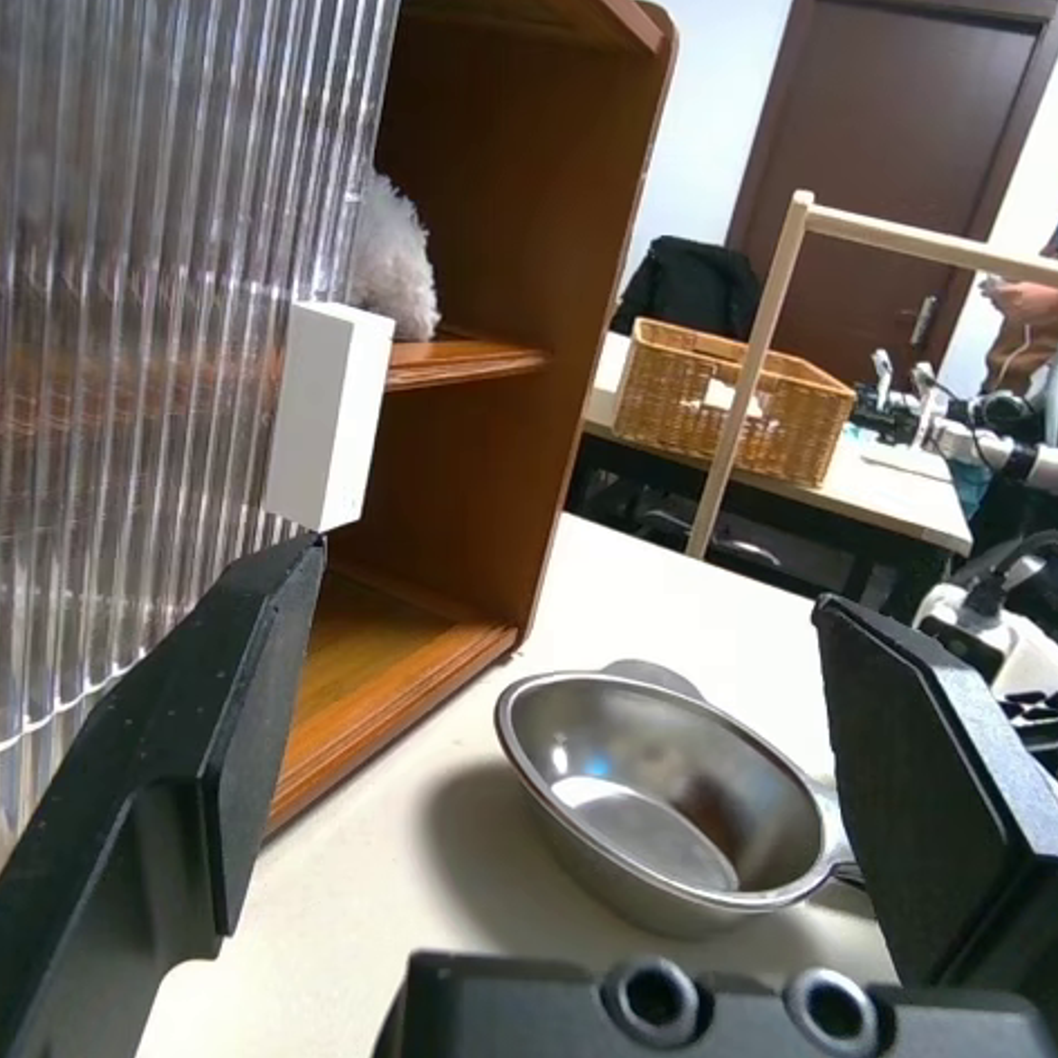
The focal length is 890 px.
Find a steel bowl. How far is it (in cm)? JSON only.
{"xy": [675, 812], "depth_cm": 39.5}
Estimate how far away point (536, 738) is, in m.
0.385
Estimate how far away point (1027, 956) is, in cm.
7.3
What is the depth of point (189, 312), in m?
0.196
